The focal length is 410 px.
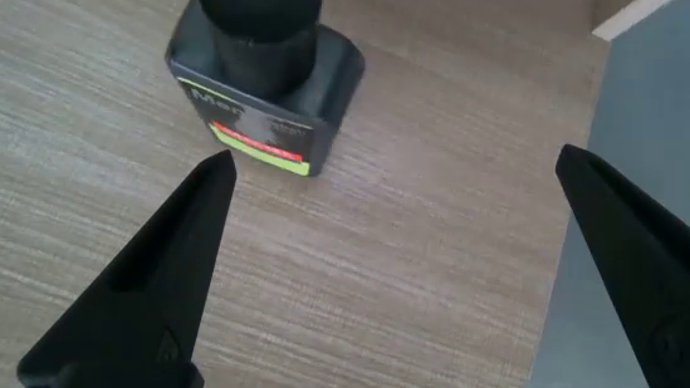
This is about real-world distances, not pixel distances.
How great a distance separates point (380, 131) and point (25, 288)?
19.3cm

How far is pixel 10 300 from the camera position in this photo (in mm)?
197

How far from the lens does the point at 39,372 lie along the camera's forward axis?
0.063 meters

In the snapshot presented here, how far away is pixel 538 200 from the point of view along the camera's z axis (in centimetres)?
25.1

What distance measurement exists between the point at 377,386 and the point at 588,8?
0.283m

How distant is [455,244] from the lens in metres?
0.237

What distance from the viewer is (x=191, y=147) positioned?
0.220 m

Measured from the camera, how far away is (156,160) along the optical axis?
0.216 m

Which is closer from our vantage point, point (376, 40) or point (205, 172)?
point (205, 172)

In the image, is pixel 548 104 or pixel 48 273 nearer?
pixel 48 273

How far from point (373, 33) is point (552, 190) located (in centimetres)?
14.8

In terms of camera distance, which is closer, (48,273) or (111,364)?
(111,364)

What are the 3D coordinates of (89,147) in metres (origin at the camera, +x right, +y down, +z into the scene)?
(-0.129, -0.024, 0.212)

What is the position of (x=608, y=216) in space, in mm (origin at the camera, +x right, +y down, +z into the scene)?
(62, 5, 94)

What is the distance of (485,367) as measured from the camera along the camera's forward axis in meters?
0.231

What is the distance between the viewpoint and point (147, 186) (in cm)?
21.4

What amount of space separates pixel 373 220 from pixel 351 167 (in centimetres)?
3.2
